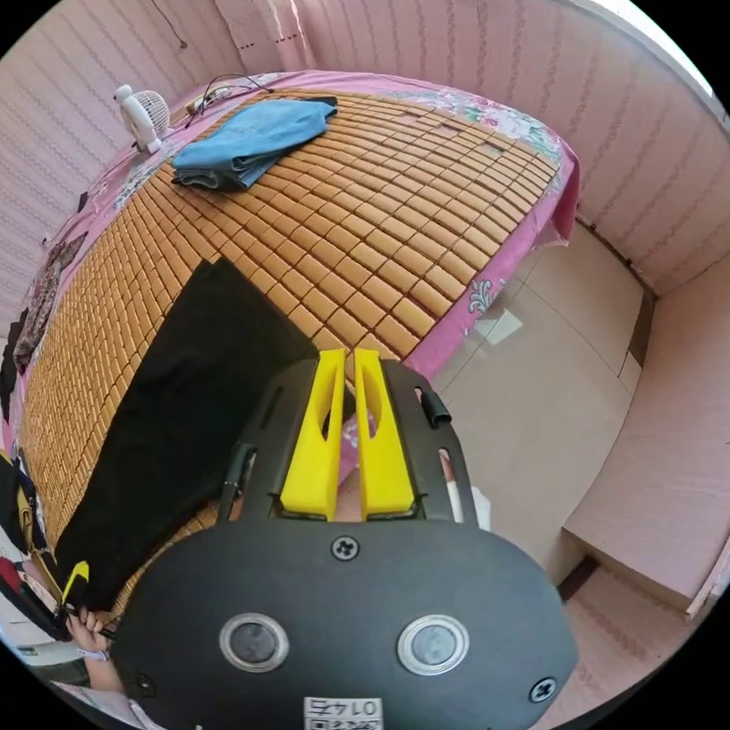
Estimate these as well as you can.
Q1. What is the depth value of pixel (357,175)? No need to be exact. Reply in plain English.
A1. Seen from the camera, pixel (357,175) lies at a depth of 0.28 metres.

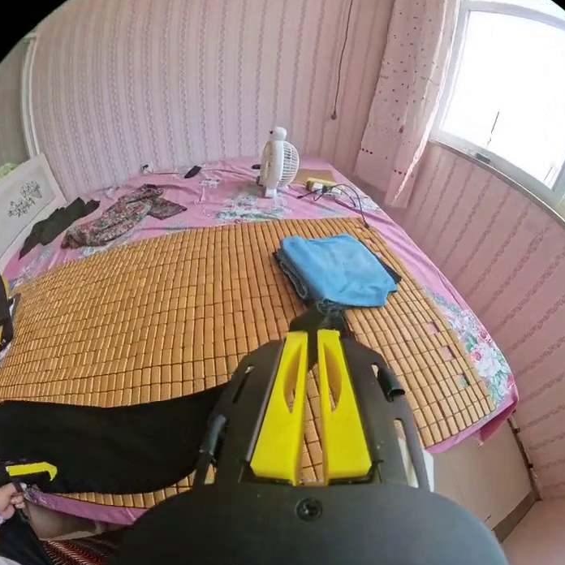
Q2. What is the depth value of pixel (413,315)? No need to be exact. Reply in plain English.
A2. Seen from the camera, pixel (413,315) lies at a depth of 0.53 metres.

